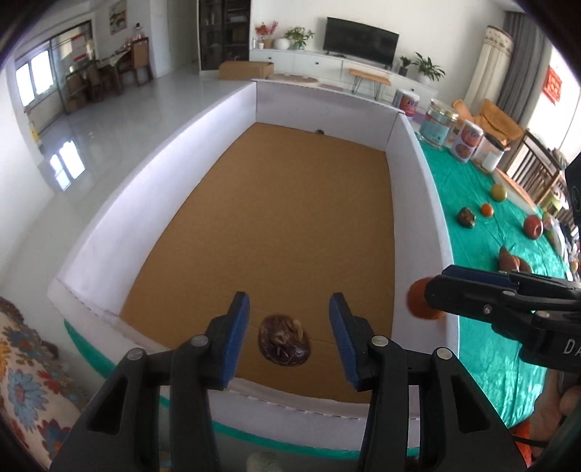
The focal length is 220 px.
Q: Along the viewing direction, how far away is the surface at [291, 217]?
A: It's about 274 millimeters away.
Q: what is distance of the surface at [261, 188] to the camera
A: It's roughly 299 millimeters from the lens.
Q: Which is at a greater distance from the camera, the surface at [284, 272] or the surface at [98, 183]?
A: I think the surface at [98, 183].
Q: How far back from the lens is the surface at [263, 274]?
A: Close to 226 millimeters.
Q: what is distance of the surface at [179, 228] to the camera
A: Around 247 millimeters.
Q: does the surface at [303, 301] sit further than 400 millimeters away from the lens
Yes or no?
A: no
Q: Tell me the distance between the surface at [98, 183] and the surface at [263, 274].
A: About 1646 millimeters, straight-line.
